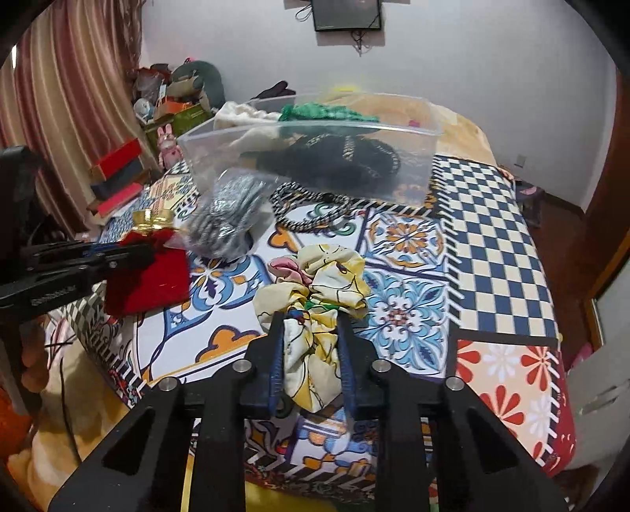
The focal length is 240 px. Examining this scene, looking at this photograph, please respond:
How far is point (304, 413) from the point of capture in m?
0.10

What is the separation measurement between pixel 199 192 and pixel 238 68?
1672 millimetres

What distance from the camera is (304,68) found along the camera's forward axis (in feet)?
3.98

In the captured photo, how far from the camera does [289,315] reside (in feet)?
0.37

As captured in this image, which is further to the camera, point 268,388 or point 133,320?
point 133,320

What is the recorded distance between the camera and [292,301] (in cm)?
12.2

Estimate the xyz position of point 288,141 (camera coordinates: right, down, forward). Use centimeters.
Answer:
(-1.6, -10.0, 18.7)

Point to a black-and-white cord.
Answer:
(311, 208)

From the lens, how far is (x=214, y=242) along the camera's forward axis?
0.17 metres

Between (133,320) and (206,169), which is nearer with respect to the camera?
(133,320)

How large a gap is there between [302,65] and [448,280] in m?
1.66

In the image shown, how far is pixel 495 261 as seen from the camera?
146 millimetres

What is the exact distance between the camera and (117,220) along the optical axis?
0.941 ft

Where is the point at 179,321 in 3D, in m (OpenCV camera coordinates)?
(-0.089, 0.042, 0.149)

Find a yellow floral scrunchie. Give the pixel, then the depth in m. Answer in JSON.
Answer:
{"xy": [318, 291], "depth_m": 0.123}

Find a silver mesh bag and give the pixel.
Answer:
[226,212]

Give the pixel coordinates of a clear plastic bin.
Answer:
(315, 145)

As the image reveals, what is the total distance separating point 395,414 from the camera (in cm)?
5.4

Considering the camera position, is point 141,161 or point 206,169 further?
point 141,161

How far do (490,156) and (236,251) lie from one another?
0.80 m

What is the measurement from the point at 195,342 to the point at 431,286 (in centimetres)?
15.6
